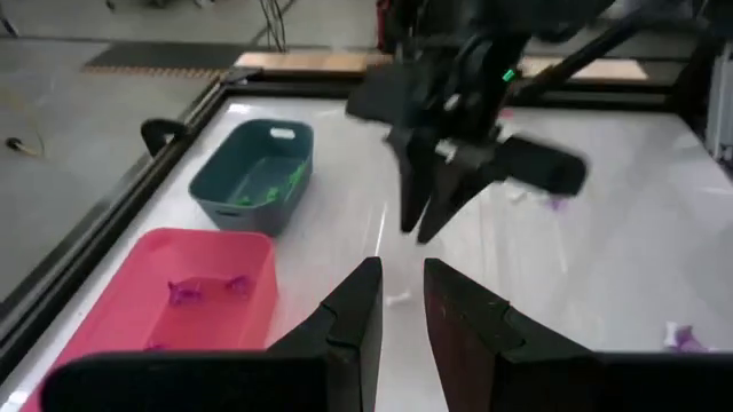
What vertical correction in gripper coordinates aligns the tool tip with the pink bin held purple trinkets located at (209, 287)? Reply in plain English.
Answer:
You'd move 14.3 centimeters down.
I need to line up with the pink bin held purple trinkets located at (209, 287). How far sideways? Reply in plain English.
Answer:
I'd say 17.1 centimeters left.
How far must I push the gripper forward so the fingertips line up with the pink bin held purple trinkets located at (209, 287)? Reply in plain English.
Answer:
About 22.1 centimeters, forward only.
